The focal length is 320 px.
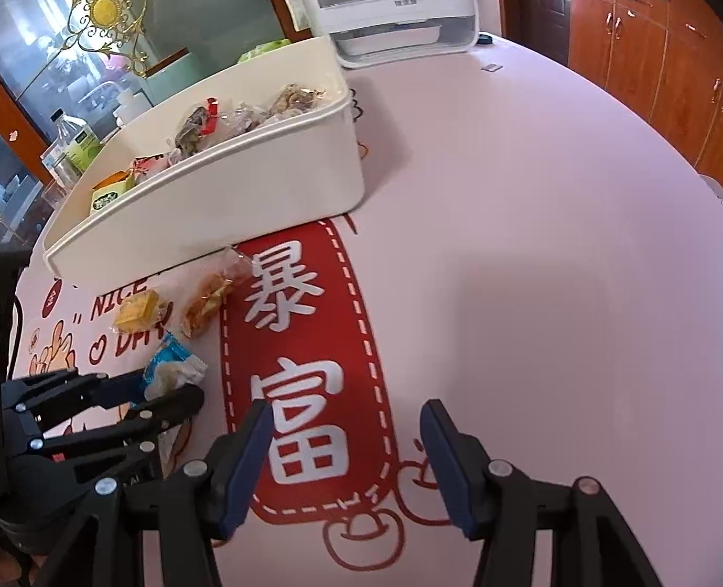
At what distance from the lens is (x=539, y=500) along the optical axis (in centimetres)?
6.2

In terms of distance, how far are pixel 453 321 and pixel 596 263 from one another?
0.11 metres

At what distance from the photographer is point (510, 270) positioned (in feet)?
0.59

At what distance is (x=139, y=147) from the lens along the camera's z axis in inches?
13.31

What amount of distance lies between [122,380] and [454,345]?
19.6cm

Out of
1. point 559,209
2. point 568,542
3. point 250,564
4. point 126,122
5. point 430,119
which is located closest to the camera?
point 568,542

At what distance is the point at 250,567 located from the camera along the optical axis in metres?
0.12

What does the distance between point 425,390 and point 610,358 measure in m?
0.11

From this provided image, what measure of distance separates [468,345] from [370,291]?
0.07m

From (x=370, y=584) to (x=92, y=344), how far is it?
0.30 meters

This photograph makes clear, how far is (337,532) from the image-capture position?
122 mm

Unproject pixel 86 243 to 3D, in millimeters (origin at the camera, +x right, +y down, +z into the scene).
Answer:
(-219, -47, 186)

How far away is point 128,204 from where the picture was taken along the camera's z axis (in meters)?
0.17

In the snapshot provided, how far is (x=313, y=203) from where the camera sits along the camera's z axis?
211 mm

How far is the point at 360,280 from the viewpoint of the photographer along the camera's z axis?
0.20 metres

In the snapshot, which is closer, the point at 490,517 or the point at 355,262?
the point at 490,517

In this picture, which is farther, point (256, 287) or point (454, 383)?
point (256, 287)

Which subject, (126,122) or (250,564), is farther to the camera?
(126,122)

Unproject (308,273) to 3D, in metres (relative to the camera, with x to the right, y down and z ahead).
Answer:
(-0.035, -0.013, 0.208)

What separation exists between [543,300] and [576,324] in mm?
25

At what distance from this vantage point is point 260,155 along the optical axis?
0.550 ft

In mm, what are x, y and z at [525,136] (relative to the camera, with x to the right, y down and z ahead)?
(155, -152, 249)

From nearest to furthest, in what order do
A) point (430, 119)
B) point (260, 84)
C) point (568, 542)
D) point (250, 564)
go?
point (568, 542)
point (250, 564)
point (430, 119)
point (260, 84)
